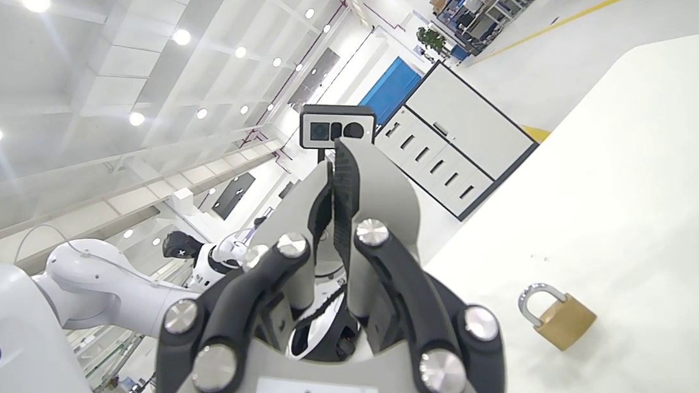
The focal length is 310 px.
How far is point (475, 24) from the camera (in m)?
5.890
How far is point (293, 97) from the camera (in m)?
7.699
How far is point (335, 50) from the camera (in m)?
7.358
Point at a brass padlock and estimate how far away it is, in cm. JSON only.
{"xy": [566, 321], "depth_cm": 24.6}
